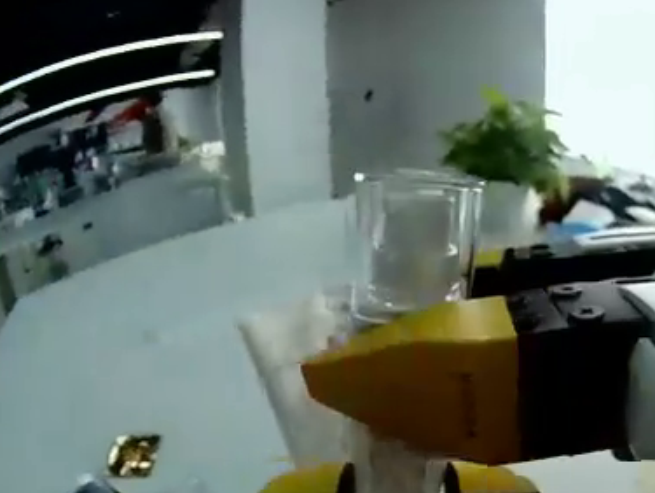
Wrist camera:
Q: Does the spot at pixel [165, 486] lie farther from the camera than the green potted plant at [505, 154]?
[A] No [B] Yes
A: A
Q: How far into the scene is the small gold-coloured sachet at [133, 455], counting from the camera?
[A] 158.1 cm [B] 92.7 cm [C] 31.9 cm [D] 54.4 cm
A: C
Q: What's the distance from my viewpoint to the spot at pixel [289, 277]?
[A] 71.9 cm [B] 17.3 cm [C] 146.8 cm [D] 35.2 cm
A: A
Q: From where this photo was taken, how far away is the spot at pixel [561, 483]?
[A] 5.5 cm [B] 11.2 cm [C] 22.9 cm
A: C
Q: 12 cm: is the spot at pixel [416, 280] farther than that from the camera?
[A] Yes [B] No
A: B
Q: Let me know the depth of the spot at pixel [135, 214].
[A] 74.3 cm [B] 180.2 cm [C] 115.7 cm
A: C
